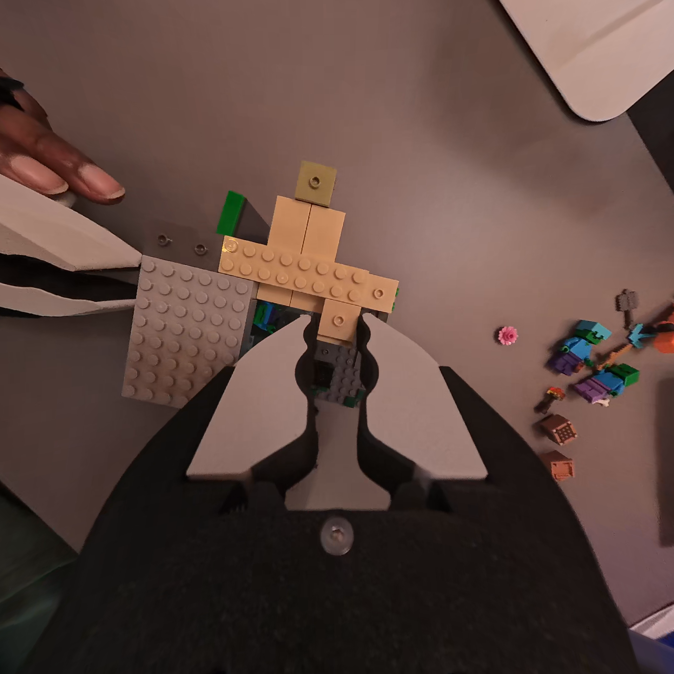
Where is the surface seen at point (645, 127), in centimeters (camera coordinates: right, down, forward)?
(22.8, -15.5, 20.9)

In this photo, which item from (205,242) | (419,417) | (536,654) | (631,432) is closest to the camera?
(536,654)

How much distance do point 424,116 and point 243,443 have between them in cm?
24.6

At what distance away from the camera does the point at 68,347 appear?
22.1cm

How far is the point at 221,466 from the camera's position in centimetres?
6.4

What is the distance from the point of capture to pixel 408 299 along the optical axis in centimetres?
22.3

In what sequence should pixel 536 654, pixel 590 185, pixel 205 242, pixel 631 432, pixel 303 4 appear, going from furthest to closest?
pixel 631 432
pixel 590 185
pixel 303 4
pixel 205 242
pixel 536 654

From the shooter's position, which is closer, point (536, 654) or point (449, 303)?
point (536, 654)

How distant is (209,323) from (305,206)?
6.9cm

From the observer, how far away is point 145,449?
68mm

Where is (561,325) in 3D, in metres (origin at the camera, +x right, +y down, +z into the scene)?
(0.181, -0.009, 0.229)

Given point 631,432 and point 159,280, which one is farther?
point 631,432

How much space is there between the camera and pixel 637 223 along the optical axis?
8.62 inches

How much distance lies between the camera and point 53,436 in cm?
23.0

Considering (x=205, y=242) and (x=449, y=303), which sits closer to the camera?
(x=205, y=242)

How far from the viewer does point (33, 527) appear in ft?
0.776

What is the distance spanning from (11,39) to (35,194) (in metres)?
0.206

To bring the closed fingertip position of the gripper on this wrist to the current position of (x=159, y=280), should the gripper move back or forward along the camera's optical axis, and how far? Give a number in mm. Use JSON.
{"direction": "back", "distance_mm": 22}

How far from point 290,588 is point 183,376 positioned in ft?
0.351

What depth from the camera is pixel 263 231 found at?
17.1cm

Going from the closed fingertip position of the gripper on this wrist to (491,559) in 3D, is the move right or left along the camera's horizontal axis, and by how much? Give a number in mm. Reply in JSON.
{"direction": "right", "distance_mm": 25}

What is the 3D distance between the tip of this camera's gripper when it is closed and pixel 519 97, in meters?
0.219

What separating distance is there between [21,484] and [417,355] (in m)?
0.341

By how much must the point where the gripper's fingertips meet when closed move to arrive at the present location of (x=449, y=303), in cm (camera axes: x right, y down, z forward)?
(8.9, -1.8, 8.0)

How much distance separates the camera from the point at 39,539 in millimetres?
235

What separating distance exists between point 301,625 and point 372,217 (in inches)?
8.65

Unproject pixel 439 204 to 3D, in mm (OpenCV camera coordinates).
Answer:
(77, -100, 213)
